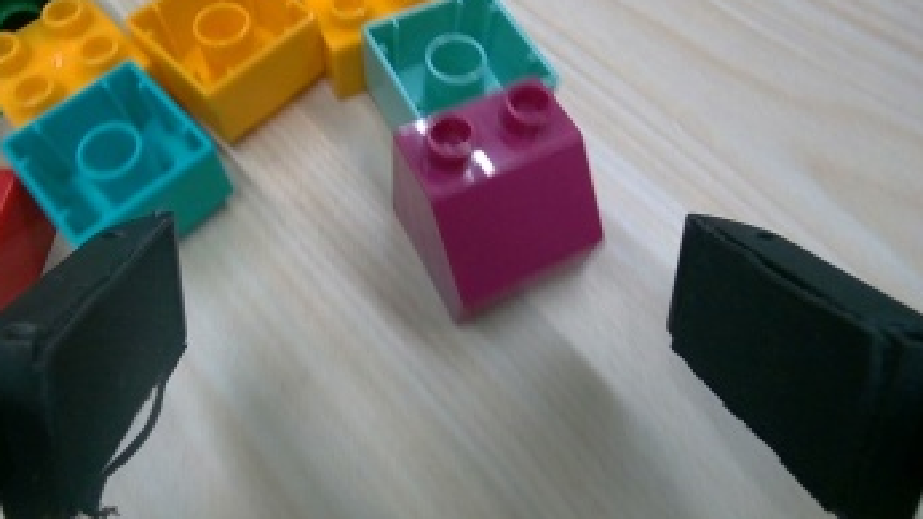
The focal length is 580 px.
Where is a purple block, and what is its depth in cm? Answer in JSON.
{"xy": [493, 185], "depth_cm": 10.1}
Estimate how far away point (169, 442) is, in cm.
10.8
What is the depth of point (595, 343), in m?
0.116
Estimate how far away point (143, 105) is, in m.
0.125
